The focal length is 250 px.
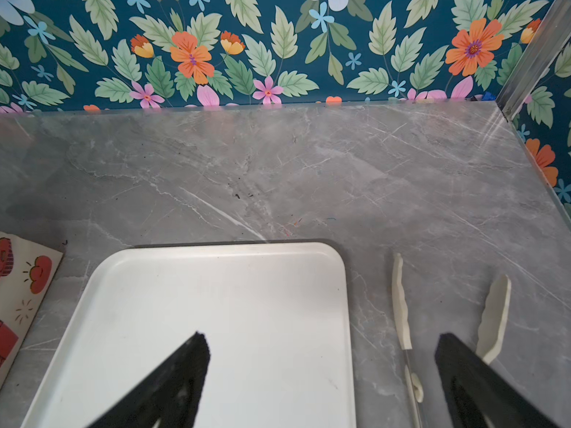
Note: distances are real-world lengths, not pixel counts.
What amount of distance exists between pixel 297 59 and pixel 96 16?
324 mm

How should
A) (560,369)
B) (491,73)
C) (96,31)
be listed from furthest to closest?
1. (96,31)
2. (491,73)
3. (560,369)

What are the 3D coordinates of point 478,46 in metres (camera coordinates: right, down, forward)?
(0.329, -0.269, 0.366)

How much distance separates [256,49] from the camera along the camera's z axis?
1.414ft

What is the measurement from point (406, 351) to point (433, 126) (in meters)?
0.34

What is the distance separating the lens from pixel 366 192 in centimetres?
34.8

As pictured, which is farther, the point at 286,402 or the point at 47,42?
the point at 47,42

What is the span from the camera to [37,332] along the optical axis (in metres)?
0.33

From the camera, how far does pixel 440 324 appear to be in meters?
0.25

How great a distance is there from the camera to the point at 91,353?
0.992 ft

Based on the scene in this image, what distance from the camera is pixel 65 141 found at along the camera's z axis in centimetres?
50.6

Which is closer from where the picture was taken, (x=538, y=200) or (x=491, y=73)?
(x=538, y=200)

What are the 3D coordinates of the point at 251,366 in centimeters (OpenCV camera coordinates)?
(-3.2, 14.5, 26.3)

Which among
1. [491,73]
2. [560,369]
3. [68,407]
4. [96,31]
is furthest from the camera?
[96,31]

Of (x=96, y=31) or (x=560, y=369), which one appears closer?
(x=560, y=369)

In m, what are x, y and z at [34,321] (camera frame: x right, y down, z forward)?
(-0.286, 0.116, 0.337)

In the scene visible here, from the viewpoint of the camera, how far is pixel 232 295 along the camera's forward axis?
30.3cm

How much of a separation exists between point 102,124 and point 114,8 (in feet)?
0.62

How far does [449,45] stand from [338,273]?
0.41m

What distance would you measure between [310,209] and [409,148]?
19.3 centimetres

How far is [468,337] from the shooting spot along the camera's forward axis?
0.785 ft

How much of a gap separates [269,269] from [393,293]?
0.15 m

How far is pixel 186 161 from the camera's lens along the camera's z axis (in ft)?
1.43
